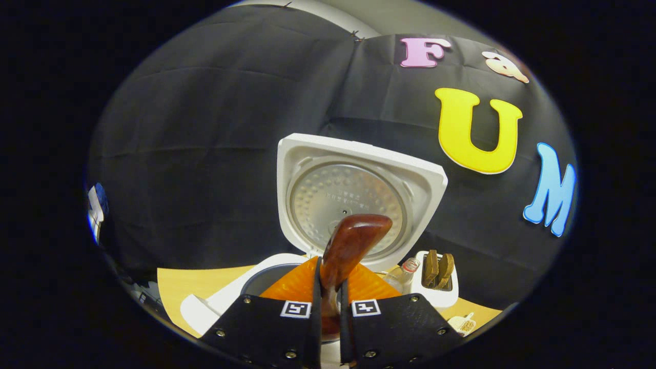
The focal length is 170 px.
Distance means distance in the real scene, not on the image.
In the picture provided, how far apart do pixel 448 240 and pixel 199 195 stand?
1083 mm

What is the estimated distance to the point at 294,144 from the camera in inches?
7.95

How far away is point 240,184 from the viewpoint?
29.43 inches

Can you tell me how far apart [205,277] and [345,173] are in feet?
1.966

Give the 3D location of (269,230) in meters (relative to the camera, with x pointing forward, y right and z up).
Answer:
(0.826, -0.320, -0.263)

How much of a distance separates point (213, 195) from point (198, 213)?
16.1 cm

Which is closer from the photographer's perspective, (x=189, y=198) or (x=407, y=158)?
(x=407, y=158)

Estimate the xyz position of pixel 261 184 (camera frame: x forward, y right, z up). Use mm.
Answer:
(790, -346, 23)

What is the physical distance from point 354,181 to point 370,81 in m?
0.682

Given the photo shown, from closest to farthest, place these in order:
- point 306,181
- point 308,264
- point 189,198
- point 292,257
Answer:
1. point 308,264
2. point 306,181
3. point 292,257
4. point 189,198

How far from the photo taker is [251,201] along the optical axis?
0.812m

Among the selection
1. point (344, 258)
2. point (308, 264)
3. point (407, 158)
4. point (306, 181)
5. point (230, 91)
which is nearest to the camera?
point (344, 258)

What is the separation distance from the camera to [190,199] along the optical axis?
1.993 feet

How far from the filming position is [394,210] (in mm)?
198

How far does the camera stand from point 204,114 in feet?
1.649

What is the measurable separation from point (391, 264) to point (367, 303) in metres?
0.199

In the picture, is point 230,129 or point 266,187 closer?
point 230,129

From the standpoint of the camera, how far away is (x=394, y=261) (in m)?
0.226

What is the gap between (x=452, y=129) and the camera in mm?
387

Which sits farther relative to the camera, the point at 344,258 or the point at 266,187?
the point at 266,187

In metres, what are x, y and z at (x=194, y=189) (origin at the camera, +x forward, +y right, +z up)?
(0.609, -0.664, -0.009)

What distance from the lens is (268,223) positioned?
2.690 ft

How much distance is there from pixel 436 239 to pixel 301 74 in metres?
0.999
